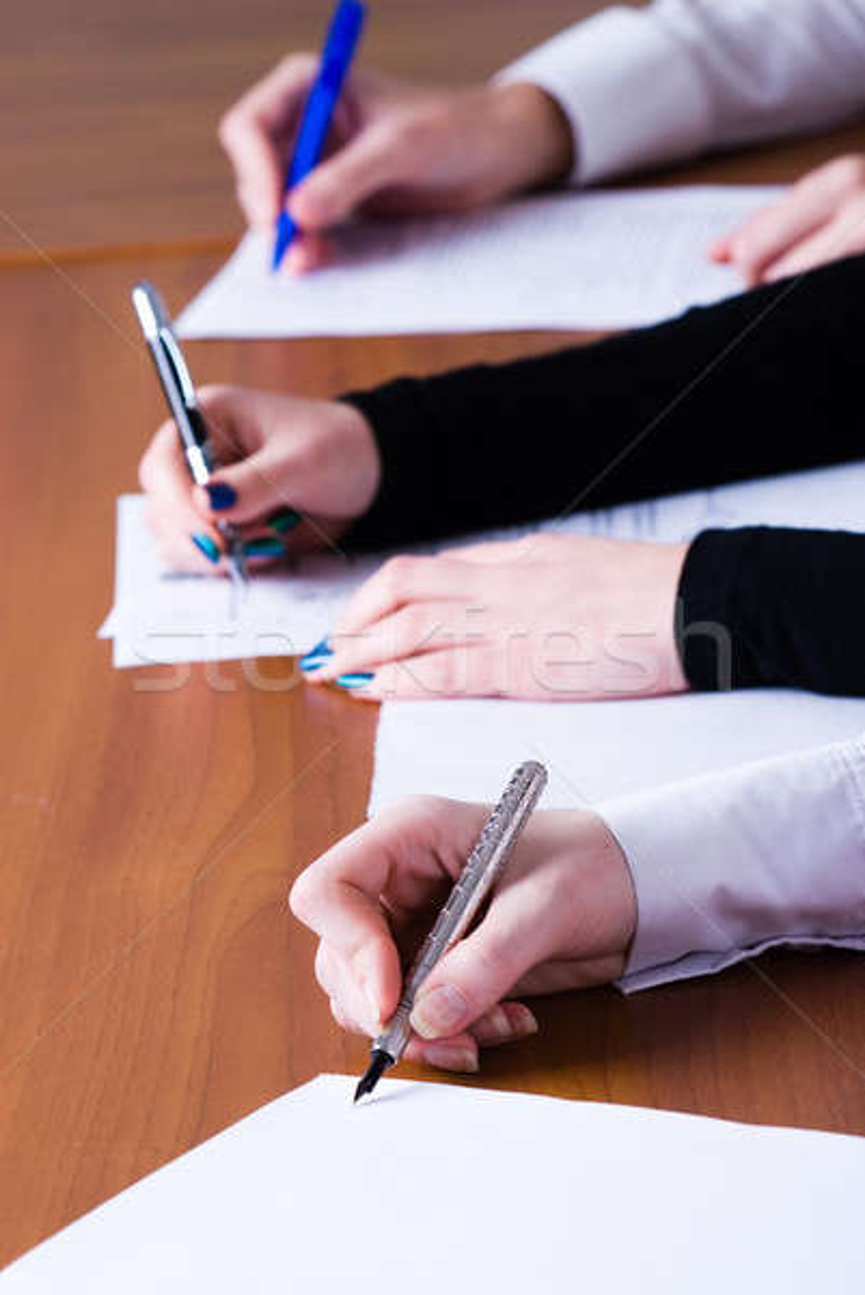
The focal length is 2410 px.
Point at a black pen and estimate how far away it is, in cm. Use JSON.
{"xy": [184, 409], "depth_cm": 94.3}
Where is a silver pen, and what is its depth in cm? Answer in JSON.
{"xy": [458, 907], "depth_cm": 72.6}
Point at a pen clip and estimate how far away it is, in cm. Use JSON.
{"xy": [177, 365], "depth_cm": 94.4}
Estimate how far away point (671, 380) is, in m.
0.994
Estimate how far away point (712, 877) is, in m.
0.756
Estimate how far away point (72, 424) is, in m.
1.067
